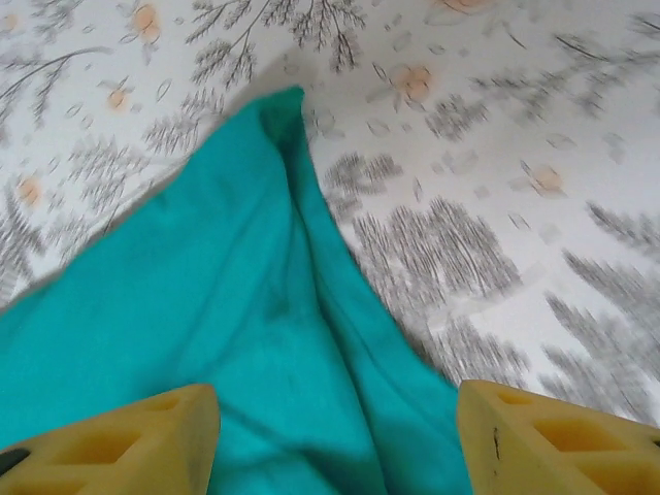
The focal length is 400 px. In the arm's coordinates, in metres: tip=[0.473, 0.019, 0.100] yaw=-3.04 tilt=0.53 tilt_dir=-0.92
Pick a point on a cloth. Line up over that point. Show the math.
Cloth: at (230, 293)
Spot straight below the gripper: (392, 331)
Error right in the picture ≈ -0.073 m
Error up in the picture ≈ 0.016 m
Picture right, in the arm's axes = (cos(yaw), sin(yaw)) = (cos(-3.04), sin(-3.04)) = (-0.995, -0.101)
Picture up, in the arm's axes = (-sin(yaw), cos(yaw)) = (0.101, -0.995)
Move = error right × picture right + error up × picture up = -0.073 × (-0.995, -0.101) + 0.016 × (0.101, -0.995) = (0.074, -0.009) m
Goal = tip + move = (0.473, 0.019) + (0.074, -0.009) = (0.547, 0.010) m
Distance to move = √(0.074² + (-0.009)²) = 0.075 m
Lined up already (within 0.02 m)? 0.075 ≥ 0.02, so no
